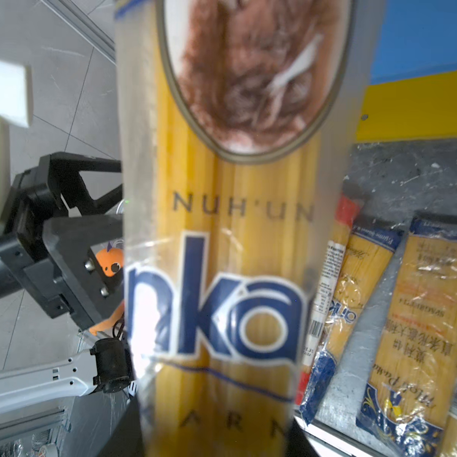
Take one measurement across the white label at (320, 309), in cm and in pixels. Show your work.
Actual span: about 16.8 cm
Edges: (307, 365), (337, 243)
Span in pixels = sqrt((337 - 307)^2 + (365 - 243)^2) = 126 px
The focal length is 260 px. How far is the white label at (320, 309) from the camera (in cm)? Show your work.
Depth = focal length * actual span / span in pixels = 260 * 16.8 / 126 = 34.7 cm
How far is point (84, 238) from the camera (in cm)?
13.9
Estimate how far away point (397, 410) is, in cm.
30.0
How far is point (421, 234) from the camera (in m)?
0.329
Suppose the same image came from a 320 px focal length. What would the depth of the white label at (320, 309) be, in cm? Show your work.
Depth = focal length * actual span / span in pixels = 320 * 16.8 / 126 = 42.7 cm
